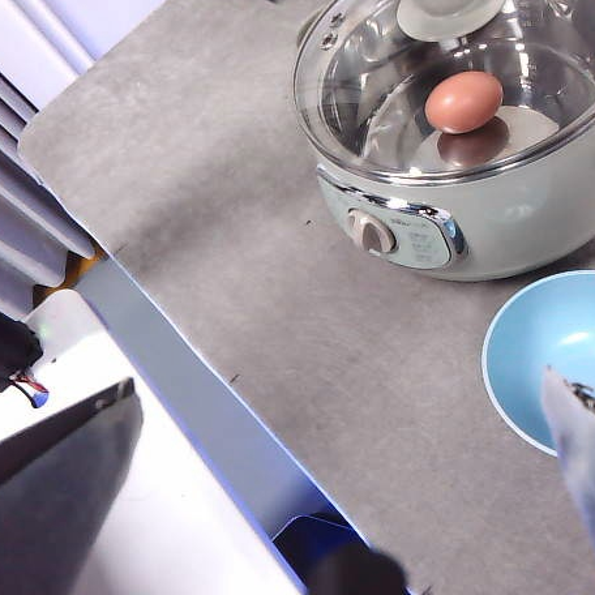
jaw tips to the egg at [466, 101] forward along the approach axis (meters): 0.323
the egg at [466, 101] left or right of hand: right
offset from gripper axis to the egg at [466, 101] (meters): 0.085 right, then 0.040 up
